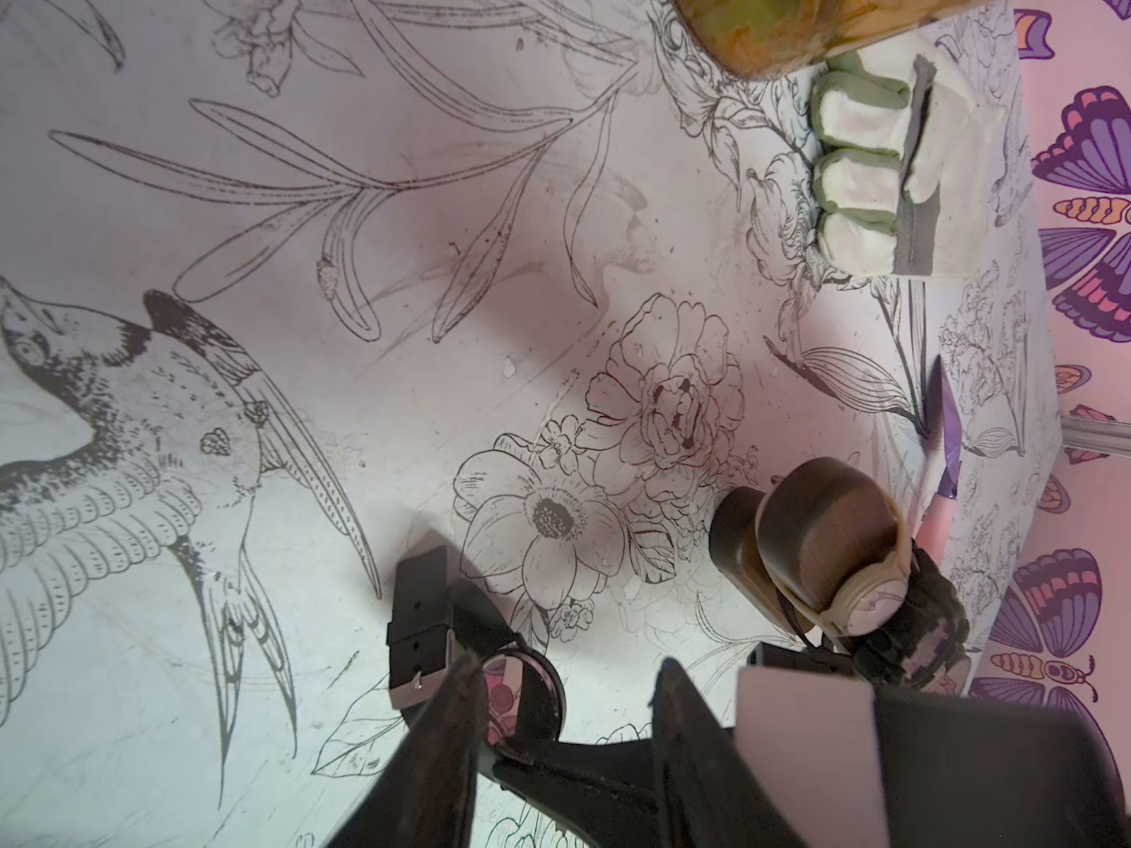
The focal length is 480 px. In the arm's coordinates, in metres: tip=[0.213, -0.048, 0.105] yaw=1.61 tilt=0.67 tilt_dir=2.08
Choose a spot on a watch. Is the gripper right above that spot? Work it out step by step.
Watch: at (422, 616)
Going straight down, the gripper lands at: (417, 522)
Gap right in the picture ≈ -0.008 m
Gap up in the picture ≈ -0.020 m
Picture right, in the arm's axes = (cos(yaw), sin(yaw)) = (cos(1.61), sin(1.61)) = (-0.039, 0.999)
Picture up, in the arm's axes = (-sin(yaw), cos(yaw)) = (-0.999, -0.039)
Move = gap right · picture right + gap up · picture up = -0.008 · (-0.039, 0.999) + (-0.020) · (-0.999, -0.039) = (0.020, -0.007) m
New position = tip + move = (0.213, -0.048) + (0.020, -0.007) = (0.233, -0.055) m
Distance to move = √(0.020² + (-0.007)²) = 0.021 m
Lined up (within 0.02 m)? 0.021 ≥ 0.02, so no
